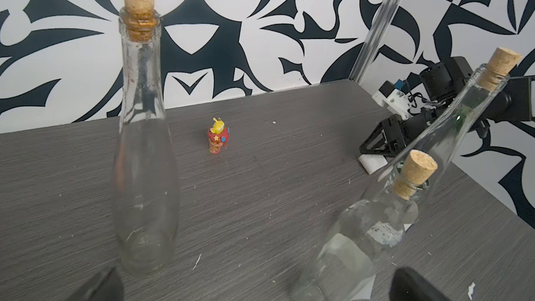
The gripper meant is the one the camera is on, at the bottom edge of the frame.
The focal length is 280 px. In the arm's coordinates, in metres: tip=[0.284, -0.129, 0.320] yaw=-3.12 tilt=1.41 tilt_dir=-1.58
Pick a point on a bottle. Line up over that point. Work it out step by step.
Bottle: at (146, 177)
Going straight down, the gripper lands: below the picture
Gap right in the picture ≈ -0.080 m
Gap up in the picture ≈ 0.146 m
Picture right, in the arm's axes = (cos(yaw), sin(yaw)) = (cos(-3.12), sin(-3.12)) = (-1.000, -0.022)
Picture up, in the arm's axes = (-sin(yaw), cos(yaw)) = (0.022, -1.000)
Move = gap right * picture right + gap up * picture up = -0.080 * (-1.000, -0.022) + 0.146 * (0.022, -1.000) = (0.083, -0.144) m
Target = tip + move = (0.284, -0.129) + (0.083, -0.144) = (0.367, -0.273) m
Distance to move = sqrt(0.083^2 + (-0.144)^2) = 0.166 m
Already lined up (within 0.02 m)? 0.166 >= 0.02, so no
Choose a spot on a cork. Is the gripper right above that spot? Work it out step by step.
Cork: at (506, 57)
Going straight down, the gripper lands: below the picture
Gap right in the picture ≈ 0.241 m
Gap up in the picture ≈ 0.205 m
Picture right, in the arm's axes = (cos(yaw), sin(yaw)) = (cos(-3.12), sin(-3.12)) = (-1.000, -0.022)
Picture up, in the arm's axes = (-sin(yaw), cos(yaw)) = (0.022, -1.000)
Move = gap right * picture right + gap up * picture up = 0.241 * (-1.000, -0.022) + 0.205 * (0.022, -1.000) = (-0.236, -0.210) m
Target = tip + move = (0.284, -0.129) + (-0.236, -0.210) = (0.048, -0.339) m
Distance to move = sqrt((-0.236)^2 + (-0.210)^2) = 0.316 m
Lined up (within 0.02 m)? 0.316 >= 0.02, so no
